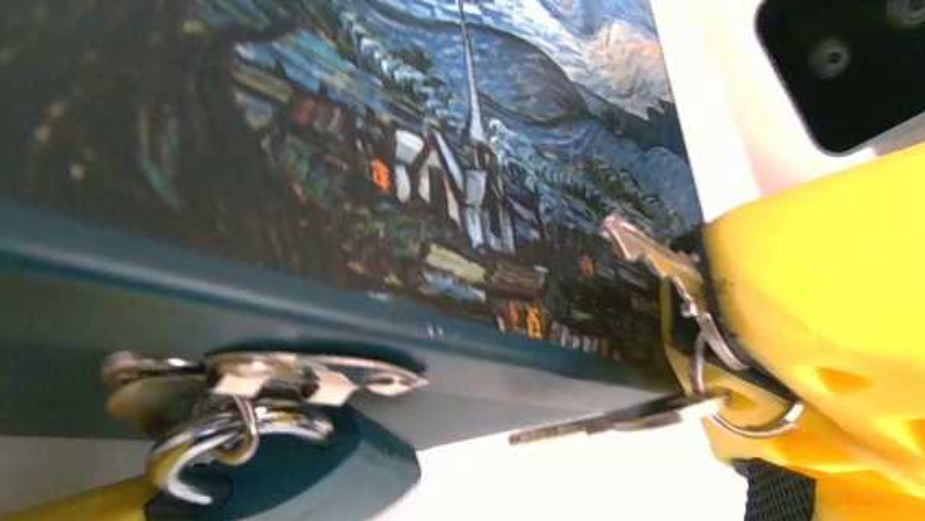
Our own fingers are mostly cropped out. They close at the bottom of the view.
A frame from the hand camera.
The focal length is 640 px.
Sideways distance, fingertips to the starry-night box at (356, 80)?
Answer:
0.5 in to the left
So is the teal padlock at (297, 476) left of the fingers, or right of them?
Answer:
left
